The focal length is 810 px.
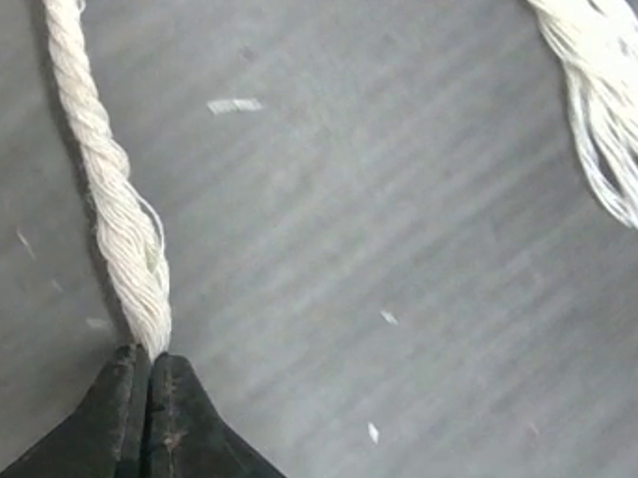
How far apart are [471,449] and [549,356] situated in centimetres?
2.5

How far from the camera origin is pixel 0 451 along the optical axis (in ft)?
0.468

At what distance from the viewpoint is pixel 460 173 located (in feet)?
0.555

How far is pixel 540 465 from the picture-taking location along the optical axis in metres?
0.176

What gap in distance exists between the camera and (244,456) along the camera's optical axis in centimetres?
9.4

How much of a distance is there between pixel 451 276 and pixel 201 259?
0.166 ft

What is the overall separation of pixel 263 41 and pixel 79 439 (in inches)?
3.53

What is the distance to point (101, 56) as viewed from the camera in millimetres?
147

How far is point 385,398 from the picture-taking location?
0.166 metres

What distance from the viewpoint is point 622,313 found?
0.181 meters

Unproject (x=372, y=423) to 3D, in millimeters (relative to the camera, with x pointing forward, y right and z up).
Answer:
(165, 10, -37)

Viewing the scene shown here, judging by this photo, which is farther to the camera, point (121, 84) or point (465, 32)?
point (465, 32)

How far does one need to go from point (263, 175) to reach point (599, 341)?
0.079 metres

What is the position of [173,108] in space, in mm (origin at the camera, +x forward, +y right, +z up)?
(151, -28, 25)

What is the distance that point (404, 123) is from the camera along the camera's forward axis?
0.165 meters

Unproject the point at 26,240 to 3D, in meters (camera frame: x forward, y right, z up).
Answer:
(0.143, -0.054, 0.000)

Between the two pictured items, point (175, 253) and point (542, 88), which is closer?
point (175, 253)

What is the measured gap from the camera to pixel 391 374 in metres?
0.166

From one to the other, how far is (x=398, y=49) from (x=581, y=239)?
54mm

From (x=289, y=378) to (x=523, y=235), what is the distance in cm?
5.6

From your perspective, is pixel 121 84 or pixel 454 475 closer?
pixel 121 84
